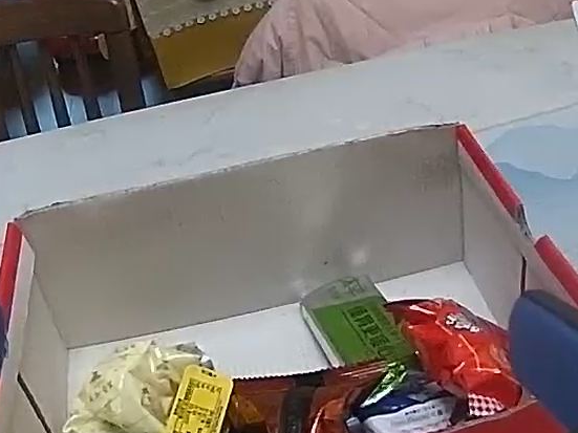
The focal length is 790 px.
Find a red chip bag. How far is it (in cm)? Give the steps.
Location: (465, 349)
Endpoints: (431, 376), (486, 319)
Size in pixels = √((486 − 431)² + (376 − 319)²) = 79 px
Physical size ≈ 3.7 cm
Depth = focal length × physical size ÷ size in pixels = 790 × 3.7 ÷ 79 = 37.0 cm
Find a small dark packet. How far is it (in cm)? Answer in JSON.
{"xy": [284, 419], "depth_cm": 34.0}
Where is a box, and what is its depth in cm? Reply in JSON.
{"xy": [214, 259], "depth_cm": 47.9}
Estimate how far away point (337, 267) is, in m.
0.50
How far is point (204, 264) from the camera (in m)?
0.48
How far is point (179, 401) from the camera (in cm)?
37.3
